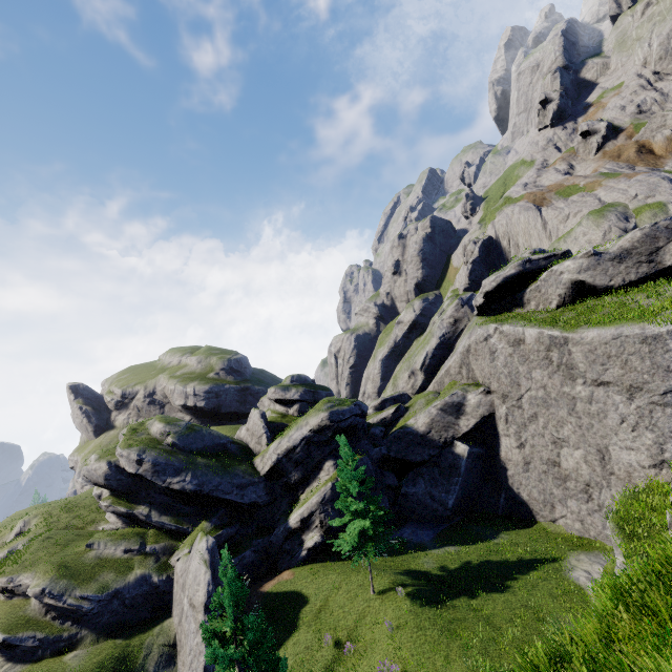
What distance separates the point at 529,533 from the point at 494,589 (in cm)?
850

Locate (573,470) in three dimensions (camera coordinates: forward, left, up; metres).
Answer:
(26.03, -18.43, -10.45)

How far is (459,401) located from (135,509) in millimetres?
32778

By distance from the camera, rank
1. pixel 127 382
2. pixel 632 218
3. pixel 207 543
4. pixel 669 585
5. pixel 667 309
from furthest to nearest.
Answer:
pixel 127 382 > pixel 632 218 > pixel 207 543 > pixel 667 309 > pixel 669 585

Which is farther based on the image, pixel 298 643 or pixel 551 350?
pixel 551 350

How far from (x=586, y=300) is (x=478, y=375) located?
11370mm

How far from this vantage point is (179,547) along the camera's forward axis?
30.0 metres

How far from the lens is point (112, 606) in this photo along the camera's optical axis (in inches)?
1019

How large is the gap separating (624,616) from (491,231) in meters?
60.8

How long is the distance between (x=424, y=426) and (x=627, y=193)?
41.0 meters

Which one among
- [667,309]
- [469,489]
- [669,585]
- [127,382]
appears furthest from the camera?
[127,382]

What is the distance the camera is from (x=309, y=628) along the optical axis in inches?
885

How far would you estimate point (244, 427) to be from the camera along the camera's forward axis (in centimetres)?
3991

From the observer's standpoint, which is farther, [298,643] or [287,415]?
[287,415]

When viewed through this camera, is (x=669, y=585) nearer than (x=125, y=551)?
Yes

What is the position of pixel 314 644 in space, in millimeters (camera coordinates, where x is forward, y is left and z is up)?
(21219, 1359, -19462)

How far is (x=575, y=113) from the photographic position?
7419 cm

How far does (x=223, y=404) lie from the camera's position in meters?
55.9

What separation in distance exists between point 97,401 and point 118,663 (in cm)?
5375

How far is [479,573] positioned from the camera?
23625 mm

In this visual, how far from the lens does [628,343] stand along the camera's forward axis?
20984 mm

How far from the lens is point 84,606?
2508 centimetres

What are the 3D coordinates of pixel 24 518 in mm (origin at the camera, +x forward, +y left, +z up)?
(38656, 35817, -20959)
